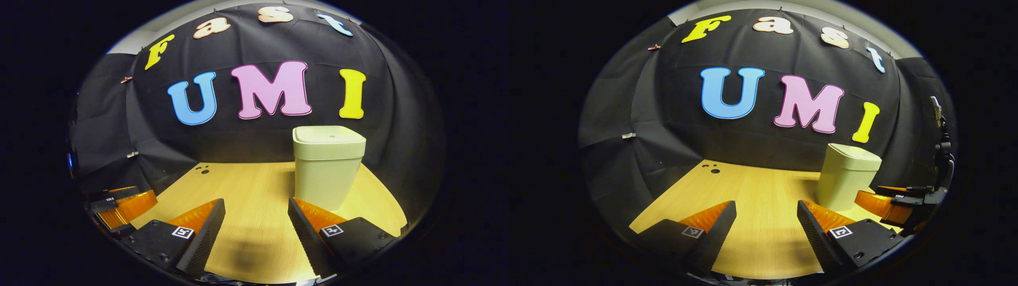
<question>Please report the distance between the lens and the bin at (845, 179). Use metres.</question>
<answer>~0.352 meters.</answer>
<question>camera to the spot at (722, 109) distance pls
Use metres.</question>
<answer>~0.613 meters.</answer>
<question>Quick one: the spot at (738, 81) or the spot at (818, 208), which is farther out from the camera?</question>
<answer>The spot at (738, 81).</answer>
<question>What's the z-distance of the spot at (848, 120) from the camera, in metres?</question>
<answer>~0.604 meters.</answer>
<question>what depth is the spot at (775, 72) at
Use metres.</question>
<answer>~0.536 meters.</answer>
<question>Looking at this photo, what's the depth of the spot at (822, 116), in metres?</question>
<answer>~0.608 meters.</answer>
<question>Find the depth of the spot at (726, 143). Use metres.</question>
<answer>~0.713 meters.</answer>
